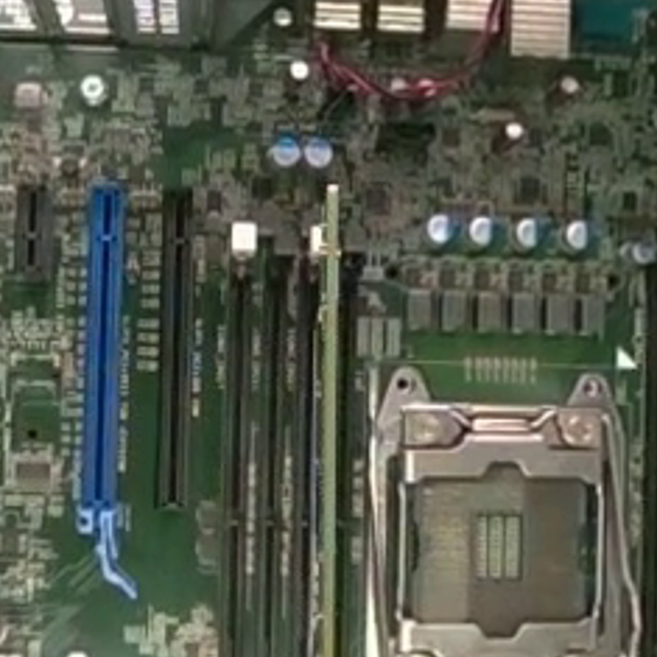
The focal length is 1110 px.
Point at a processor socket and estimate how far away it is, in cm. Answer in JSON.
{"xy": [501, 580], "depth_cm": 32.4}
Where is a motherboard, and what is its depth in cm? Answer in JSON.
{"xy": [171, 398], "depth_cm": 31.9}
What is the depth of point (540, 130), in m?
0.332
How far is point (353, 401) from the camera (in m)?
0.324
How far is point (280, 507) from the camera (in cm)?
32.0
